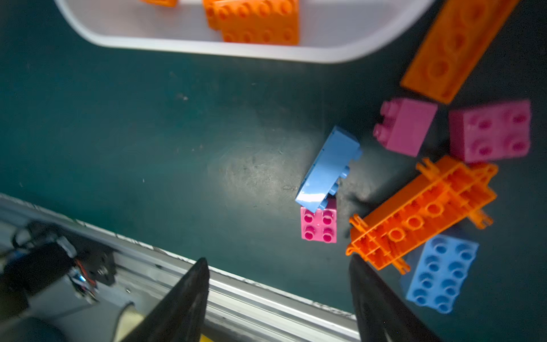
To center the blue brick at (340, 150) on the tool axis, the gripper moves 50 millimetres to the right and 30 millimetres up.
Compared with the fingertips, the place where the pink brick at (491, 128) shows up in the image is higher.
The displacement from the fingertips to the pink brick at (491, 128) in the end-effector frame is 140 millimetres to the right, 48 millimetres up and 54 millimetres forward.
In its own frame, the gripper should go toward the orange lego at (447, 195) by 126 millimetres to the right and 3 millimetres up.
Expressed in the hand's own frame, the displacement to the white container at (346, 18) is 56 millimetres to the right, 111 millimetres up and 111 millimetres forward.
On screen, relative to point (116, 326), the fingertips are higher.
